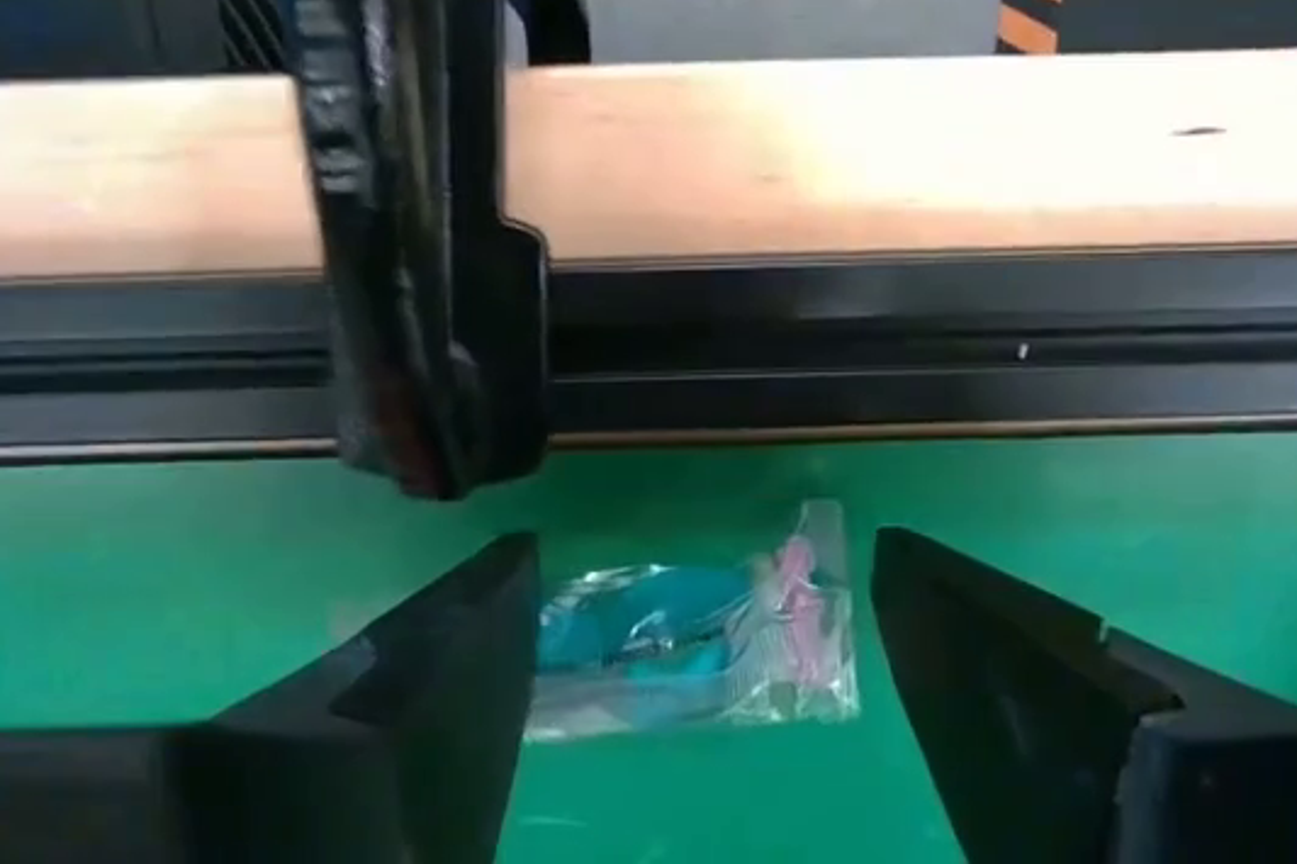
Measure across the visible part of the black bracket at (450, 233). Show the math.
Real size ≈ 2.0 cm
Endpoints: (323, 250), (521, 225)
Size in pixels = √((521 − 323)² + (250 − 225)²) = 200 px
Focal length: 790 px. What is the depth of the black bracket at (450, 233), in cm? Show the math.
Depth = focal length × real size ÷ size in pixels = 790 × 2.0 ÷ 200 = 7.9 cm
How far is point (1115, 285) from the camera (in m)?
0.102
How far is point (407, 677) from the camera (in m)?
0.065
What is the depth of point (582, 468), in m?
0.118
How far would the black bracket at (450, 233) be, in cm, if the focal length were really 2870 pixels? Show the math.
Depth = focal length × real size ÷ size in pixels = 2870 × 2.0 ÷ 200 = 28.7 cm
